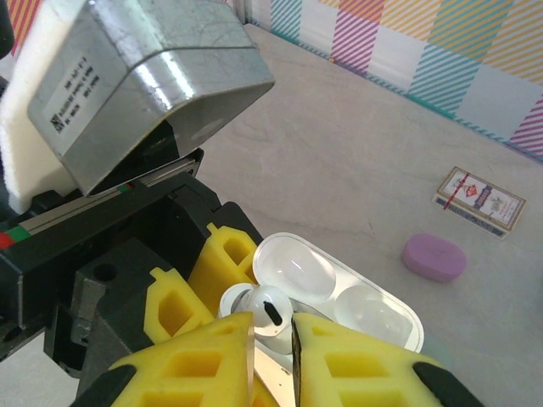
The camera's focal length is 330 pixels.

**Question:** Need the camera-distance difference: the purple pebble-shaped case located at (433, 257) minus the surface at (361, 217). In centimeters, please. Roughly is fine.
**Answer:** -6 cm.

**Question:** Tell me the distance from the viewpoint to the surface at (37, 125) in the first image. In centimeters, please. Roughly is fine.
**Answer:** 7 cm.

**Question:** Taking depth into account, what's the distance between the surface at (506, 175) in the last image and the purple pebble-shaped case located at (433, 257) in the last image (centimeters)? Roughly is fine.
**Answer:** 20 cm.

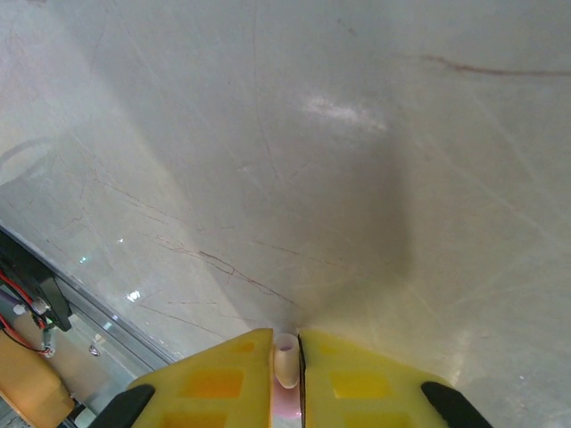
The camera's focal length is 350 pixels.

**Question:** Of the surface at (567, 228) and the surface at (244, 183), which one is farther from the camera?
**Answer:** The surface at (244, 183).

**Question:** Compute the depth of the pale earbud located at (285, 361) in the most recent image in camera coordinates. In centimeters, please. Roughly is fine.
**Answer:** 9 cm.

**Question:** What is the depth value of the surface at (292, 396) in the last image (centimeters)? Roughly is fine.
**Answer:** 9 cm.

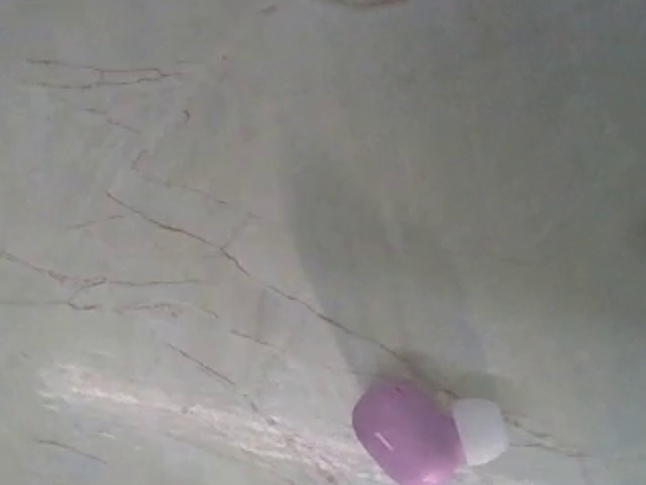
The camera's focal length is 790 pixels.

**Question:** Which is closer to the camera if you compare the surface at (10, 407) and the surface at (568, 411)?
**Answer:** The surface at (568, 411).

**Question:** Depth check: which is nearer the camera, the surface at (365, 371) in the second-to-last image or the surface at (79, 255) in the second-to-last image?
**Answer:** The surface at (365, 371) in the second-to-last image.

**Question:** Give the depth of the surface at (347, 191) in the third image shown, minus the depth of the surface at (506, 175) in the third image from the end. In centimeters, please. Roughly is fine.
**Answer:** -29 cm.

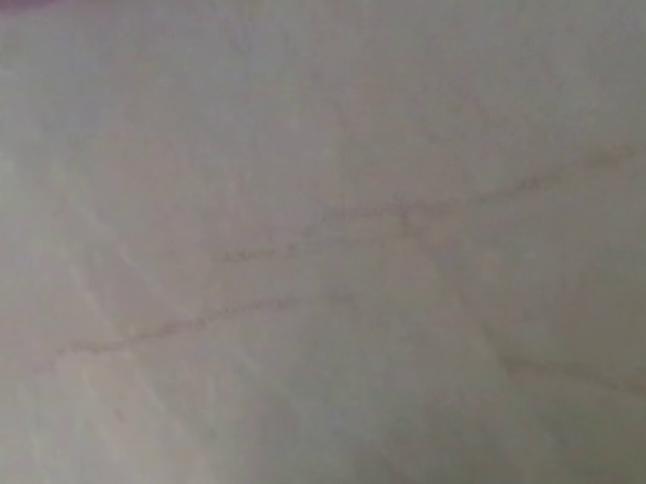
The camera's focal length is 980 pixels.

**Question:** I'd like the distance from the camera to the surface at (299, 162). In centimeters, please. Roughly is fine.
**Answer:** 11 cm.

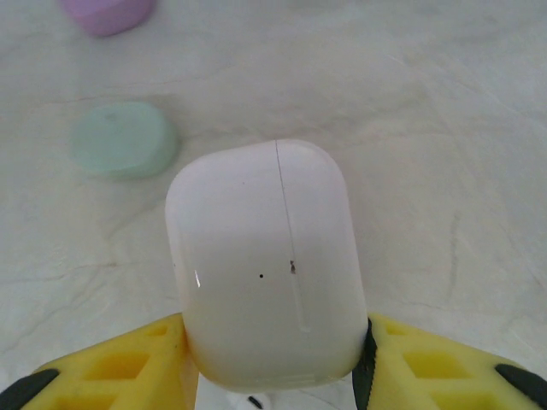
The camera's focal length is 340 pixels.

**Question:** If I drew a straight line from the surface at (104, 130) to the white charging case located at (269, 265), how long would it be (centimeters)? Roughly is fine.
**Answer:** 16 cm.

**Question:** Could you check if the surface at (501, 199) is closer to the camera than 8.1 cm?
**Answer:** No.

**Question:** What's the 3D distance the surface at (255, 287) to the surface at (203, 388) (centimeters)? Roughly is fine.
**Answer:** 13 cm.

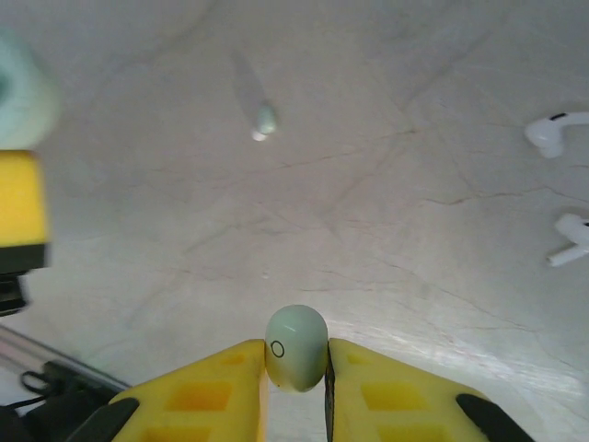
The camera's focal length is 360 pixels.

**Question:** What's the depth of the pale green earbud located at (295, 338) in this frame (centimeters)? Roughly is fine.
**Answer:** 8 cm.

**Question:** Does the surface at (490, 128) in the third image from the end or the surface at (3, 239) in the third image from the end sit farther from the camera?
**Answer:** The surface at (3, 239) in the third image from the end.

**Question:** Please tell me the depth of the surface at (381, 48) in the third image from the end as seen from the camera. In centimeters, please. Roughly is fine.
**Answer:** 10 cm.

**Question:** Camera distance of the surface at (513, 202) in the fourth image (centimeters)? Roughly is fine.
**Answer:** 9 cm.

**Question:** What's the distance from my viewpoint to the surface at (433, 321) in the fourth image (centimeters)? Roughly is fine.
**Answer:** 10 cm.

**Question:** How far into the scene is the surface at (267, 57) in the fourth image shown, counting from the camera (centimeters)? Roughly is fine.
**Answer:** 11 cm.

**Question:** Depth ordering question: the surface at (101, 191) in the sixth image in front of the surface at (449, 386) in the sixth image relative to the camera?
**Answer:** No.

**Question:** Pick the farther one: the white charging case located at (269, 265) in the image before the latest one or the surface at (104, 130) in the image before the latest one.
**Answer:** The surface at (104, 130) in the image before the latest one.

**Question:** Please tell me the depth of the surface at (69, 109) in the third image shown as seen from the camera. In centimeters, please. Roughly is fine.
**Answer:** 16 cm.

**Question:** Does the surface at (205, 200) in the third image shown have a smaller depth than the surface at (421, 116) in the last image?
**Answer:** Yes.

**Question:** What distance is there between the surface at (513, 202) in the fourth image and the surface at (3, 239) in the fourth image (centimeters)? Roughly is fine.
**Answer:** 9 cm.

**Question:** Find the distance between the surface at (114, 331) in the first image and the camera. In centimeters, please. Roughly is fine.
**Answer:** 8 cm.

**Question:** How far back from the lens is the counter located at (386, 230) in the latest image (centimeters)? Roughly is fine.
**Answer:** 25 cm.

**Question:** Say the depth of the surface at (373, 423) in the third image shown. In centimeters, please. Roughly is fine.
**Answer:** 15 cm.

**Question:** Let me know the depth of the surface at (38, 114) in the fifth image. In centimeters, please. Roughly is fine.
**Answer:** 23 cm.

